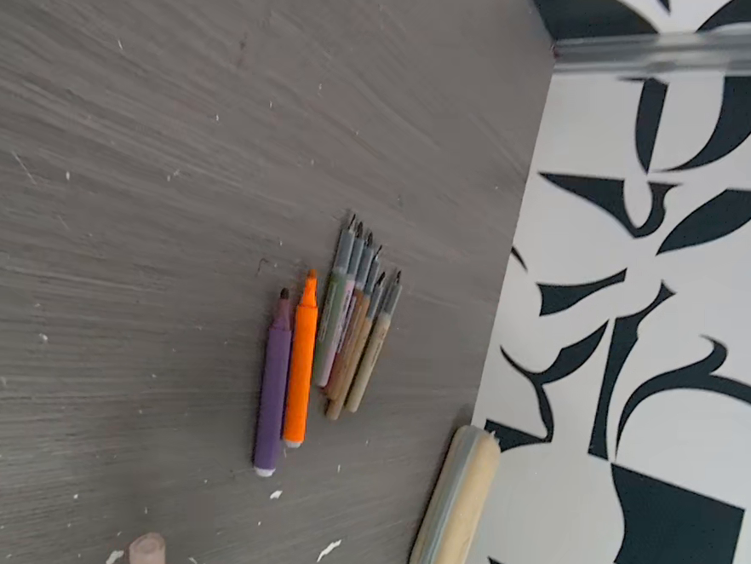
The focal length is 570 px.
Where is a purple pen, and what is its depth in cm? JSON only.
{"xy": [276, 360], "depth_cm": 38.7}
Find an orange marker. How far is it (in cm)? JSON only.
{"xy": [310, 307], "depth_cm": 40.8}
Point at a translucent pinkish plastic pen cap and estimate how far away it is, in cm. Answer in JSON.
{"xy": [146, 552], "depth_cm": 26.6}
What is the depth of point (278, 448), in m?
0.402
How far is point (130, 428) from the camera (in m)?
0.317
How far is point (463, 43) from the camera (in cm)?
54.2
